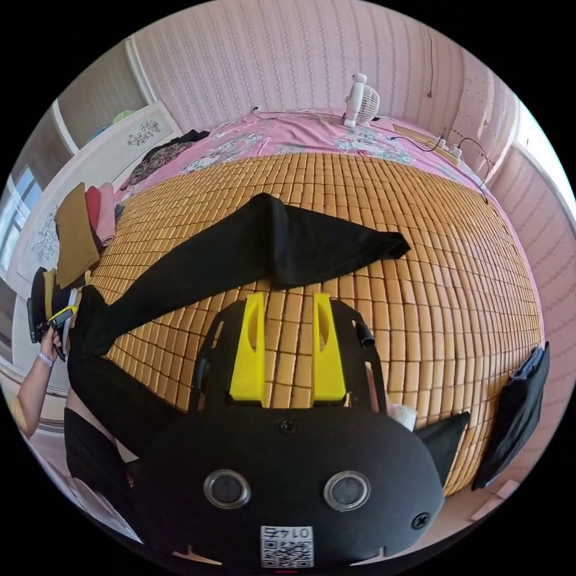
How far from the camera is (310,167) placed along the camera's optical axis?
0.38 metres

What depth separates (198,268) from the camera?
0.27 metres

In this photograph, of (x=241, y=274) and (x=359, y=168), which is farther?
(x=359, y=168)

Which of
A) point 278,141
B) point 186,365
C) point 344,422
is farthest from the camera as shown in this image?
point 278,141

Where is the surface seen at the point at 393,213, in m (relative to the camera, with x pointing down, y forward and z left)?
(-0.165, 0.286, -0.224)

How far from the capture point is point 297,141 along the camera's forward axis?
1.587 feet

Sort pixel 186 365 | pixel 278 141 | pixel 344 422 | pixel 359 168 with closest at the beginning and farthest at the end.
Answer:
pixel 344 422, pixel 186 365, pixel 359 168, pixel 278 141

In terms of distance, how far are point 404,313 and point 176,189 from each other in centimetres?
74.3

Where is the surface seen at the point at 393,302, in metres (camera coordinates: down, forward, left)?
(0.014, 0.215, -0.155)

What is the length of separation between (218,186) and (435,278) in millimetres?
551

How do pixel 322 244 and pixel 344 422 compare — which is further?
pixel 322 244

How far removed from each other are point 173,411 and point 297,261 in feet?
0.99

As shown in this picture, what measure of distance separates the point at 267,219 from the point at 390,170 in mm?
415

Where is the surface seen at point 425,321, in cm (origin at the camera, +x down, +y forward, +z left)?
(4.1, 19.6, -20.4)

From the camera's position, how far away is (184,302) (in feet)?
0.84

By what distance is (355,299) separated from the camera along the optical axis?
0.23 m

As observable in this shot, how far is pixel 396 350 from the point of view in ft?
0.62

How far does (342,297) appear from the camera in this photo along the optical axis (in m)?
0.23

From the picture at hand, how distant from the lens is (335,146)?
440mm

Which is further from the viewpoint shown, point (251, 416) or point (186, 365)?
point (186, 365)

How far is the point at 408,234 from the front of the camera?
260 millimetres

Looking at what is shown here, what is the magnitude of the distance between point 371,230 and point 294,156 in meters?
0.37

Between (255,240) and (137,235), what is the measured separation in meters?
0.44
